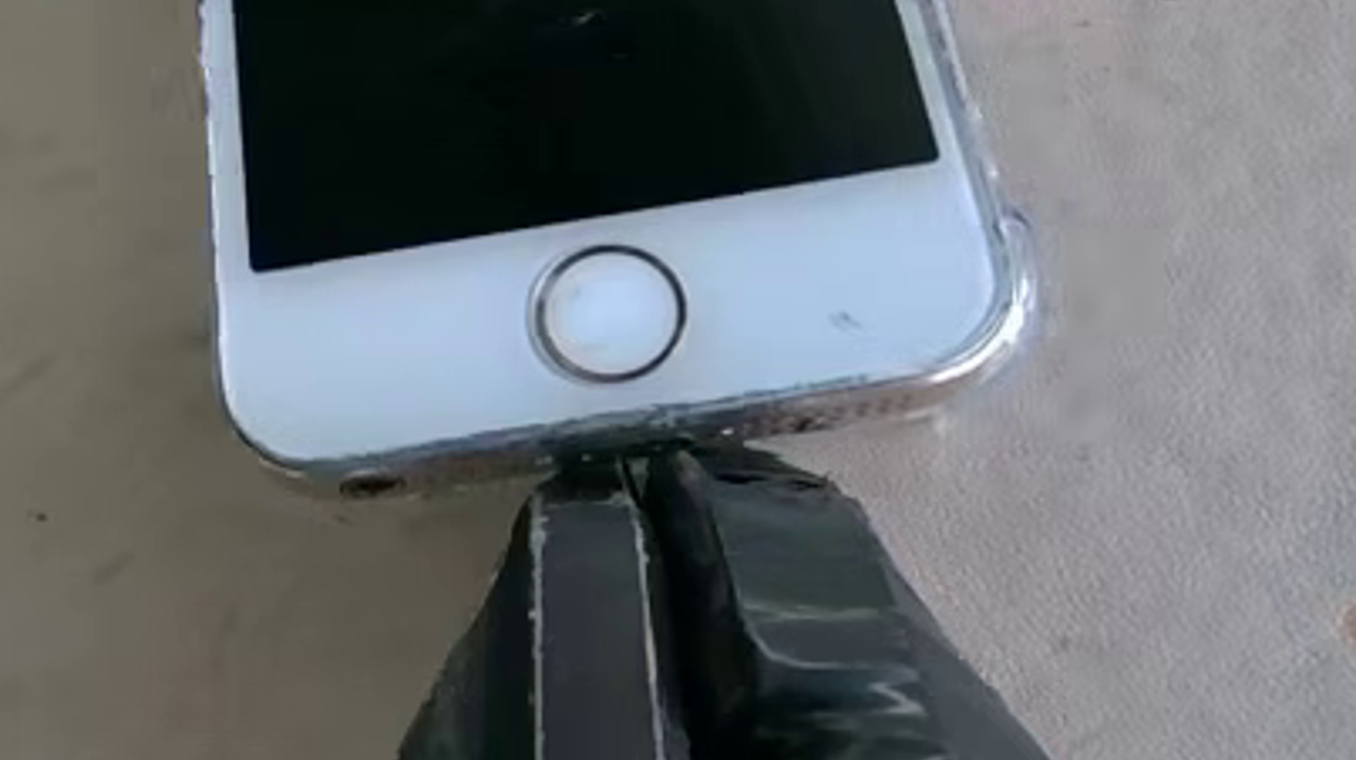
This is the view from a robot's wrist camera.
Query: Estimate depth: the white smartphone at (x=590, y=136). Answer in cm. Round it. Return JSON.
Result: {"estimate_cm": 10}
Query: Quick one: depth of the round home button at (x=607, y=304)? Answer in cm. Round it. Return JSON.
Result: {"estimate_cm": 10}
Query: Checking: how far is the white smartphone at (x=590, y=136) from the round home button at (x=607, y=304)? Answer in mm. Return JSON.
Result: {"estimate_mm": 14}
